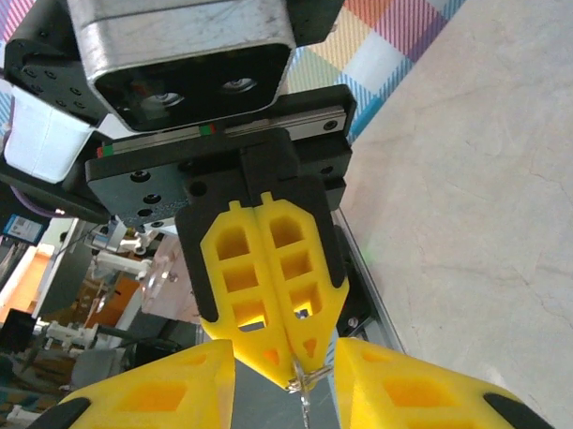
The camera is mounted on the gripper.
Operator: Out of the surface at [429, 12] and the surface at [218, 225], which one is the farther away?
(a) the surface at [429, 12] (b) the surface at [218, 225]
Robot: a
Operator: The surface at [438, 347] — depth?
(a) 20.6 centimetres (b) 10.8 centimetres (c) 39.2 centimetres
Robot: c
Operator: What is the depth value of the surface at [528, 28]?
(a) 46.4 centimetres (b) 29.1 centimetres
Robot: a
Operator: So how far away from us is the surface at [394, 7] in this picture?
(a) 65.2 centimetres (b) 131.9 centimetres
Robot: a
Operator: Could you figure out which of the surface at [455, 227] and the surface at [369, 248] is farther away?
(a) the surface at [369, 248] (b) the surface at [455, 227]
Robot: a
